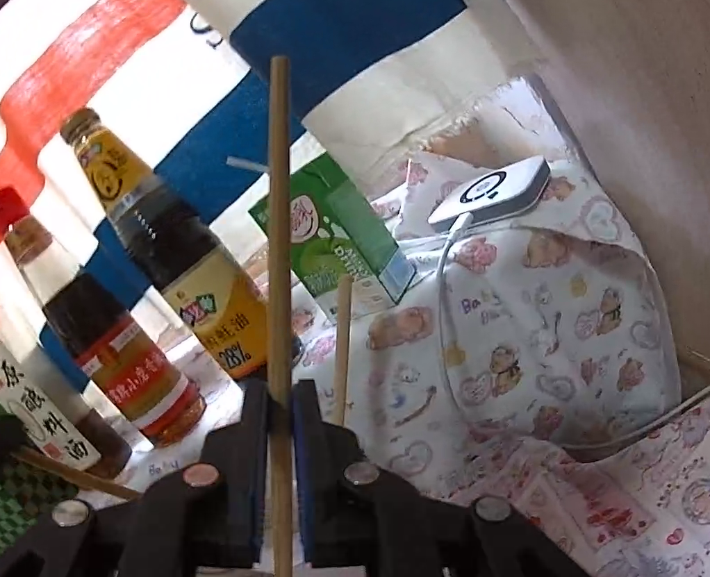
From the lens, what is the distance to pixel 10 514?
244 millimetres

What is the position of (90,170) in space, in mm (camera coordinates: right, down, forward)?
(-177, -82, 240)

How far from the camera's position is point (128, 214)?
9.84 inches

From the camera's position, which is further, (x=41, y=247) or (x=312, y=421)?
(x=41, y=247)

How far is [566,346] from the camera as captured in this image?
28.6cm

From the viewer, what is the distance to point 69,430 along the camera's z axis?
28.8 centimetres

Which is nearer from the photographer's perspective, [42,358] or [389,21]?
[389,21]

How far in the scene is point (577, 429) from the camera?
29.9 cm

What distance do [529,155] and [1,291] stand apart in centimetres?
47.3

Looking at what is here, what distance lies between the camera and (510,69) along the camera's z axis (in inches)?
9.00

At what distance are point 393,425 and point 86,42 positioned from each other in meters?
0.37

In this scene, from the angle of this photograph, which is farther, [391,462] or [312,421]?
[391,462]

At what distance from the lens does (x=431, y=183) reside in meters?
0.36

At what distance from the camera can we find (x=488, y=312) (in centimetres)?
28.4

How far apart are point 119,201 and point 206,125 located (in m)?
0.09

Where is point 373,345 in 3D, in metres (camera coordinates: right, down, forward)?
(0.012, 0.037, 0.275)

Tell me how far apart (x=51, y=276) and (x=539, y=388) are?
0.39m

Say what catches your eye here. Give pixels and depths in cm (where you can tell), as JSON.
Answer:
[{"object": "green carton", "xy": [344, 237], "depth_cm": 26.6}, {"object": "patterned table", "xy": [699, 529]}, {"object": "thinner chopstick", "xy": [280, 258], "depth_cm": 11.5}]
